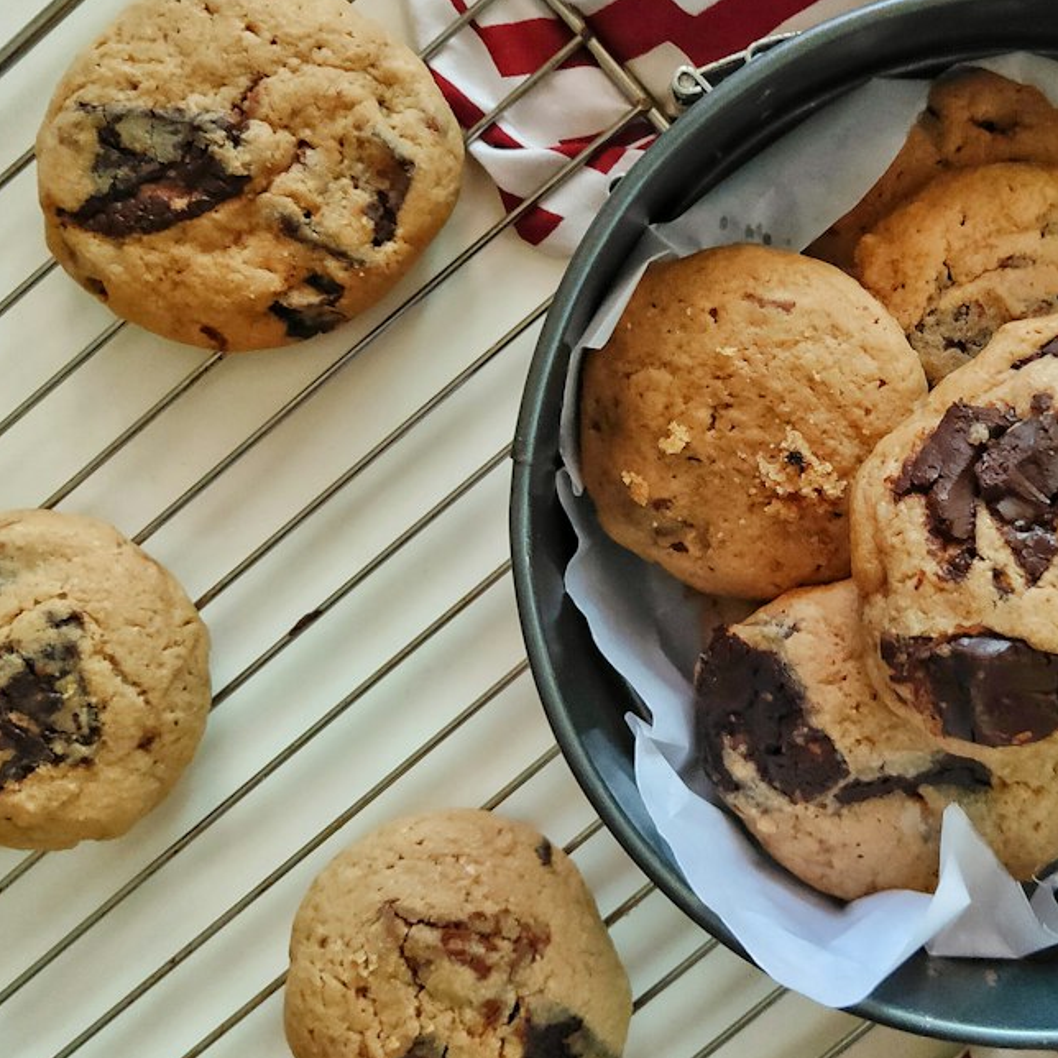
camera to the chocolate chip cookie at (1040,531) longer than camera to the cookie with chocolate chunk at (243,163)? no
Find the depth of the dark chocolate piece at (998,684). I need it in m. About 0.372 m.
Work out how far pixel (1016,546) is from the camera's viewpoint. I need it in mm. I'd estimate 373 mm.
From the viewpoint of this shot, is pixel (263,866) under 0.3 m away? no
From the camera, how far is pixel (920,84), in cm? Depth: 42.4 cm.
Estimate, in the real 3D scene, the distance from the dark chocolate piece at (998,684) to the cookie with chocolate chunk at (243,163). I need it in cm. roughly 18.3 cm
